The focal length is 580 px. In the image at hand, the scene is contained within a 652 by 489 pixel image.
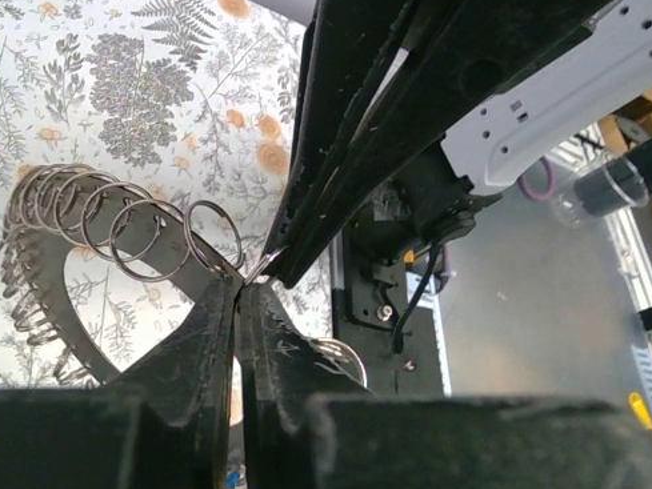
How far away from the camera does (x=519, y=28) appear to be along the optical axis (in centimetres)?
10.2

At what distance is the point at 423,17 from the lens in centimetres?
11.2

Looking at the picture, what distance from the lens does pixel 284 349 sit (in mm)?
97

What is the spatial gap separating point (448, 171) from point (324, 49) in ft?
1.235

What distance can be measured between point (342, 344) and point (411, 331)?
0.085 m

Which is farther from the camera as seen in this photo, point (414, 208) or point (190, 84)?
point (190, 84)

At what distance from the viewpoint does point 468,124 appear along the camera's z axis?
1.516ft

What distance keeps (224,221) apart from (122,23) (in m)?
0.233

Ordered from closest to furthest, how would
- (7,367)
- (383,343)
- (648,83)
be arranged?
(7,367) → (648,83) → (383,343)

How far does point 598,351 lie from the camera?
29.38 inches

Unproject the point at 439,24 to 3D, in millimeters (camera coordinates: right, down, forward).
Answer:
(21, -42, 110)

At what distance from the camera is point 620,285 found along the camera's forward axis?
85.5 centimetres

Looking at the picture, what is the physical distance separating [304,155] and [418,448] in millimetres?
105

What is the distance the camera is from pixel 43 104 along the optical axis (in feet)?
1.483

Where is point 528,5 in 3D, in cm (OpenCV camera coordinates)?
(3.3, -4.0, 9.8)

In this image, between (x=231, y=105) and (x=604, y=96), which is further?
(x=231, y=105)

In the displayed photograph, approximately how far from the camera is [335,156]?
0.432 feet
